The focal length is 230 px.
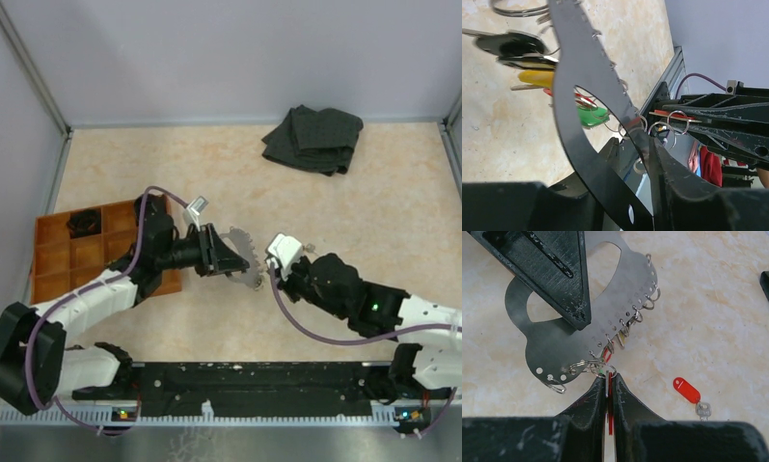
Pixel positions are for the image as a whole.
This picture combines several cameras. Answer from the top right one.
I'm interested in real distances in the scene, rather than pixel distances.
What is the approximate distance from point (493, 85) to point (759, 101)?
24.2 centimetres

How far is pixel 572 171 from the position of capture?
0.318 m

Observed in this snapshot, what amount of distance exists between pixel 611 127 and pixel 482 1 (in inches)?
9.77

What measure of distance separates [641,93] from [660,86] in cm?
10.3

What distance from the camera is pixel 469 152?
0.208 meters

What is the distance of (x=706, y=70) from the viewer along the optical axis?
29.25 inches

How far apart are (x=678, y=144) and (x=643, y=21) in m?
0.388

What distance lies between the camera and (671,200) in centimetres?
6.5

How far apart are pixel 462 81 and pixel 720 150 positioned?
0.238m

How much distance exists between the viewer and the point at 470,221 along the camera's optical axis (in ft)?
0.107

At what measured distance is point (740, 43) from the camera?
0.642 meters

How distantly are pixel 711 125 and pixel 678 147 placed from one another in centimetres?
56.5

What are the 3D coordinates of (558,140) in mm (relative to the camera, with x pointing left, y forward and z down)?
(71, 296, 31)

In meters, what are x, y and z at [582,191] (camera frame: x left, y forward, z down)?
(0.010, 0.071, 0.023)

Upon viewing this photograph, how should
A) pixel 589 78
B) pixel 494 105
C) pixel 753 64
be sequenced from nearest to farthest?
pixel 589 78
pixel 494 105
pixel 753 64

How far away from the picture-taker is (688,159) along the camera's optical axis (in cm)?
81.4

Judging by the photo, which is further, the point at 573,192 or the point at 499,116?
the point at 499,116

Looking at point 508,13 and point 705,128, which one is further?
point 508,13

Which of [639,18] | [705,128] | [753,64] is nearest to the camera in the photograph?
[705,128]

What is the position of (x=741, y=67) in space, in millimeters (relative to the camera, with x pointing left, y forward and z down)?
(-394, 685, -149)

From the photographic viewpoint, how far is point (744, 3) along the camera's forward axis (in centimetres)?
57.8

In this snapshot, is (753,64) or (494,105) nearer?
(494,105)

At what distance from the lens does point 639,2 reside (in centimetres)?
48.7
